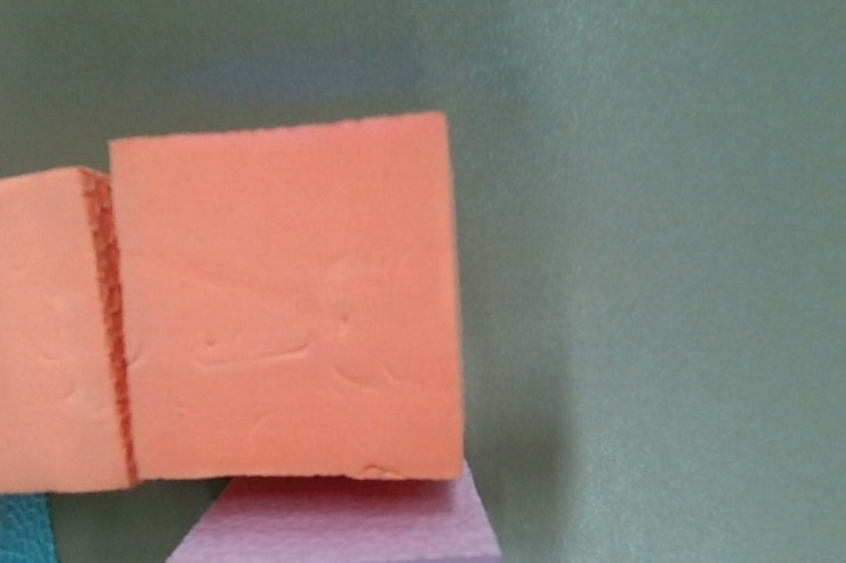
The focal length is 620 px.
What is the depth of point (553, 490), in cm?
16.3
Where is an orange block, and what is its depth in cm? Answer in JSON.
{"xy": [289, 252], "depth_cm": 10.4}
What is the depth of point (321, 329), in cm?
10.4
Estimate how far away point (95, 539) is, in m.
0.180
